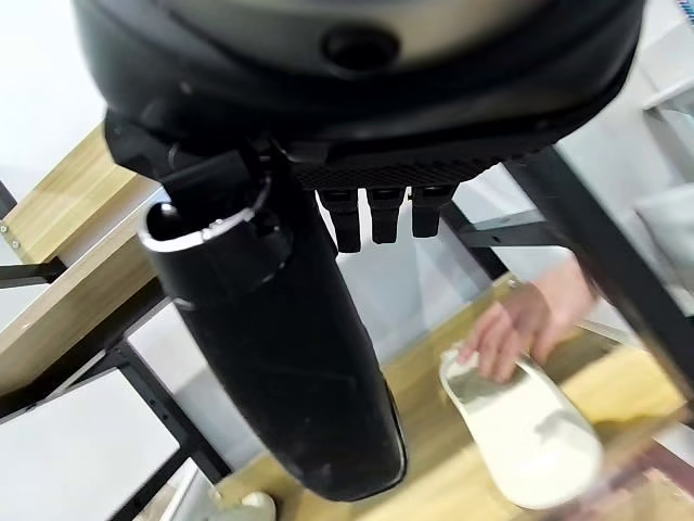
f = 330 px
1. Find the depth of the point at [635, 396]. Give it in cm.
26.5 centimeters
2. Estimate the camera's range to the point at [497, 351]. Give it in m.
0.332 meters
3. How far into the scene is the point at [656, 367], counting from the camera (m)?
0.272 meters
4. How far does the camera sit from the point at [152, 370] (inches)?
25.9 inches
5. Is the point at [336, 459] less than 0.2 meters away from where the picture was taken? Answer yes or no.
Yes
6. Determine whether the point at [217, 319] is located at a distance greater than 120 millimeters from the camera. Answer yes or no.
No
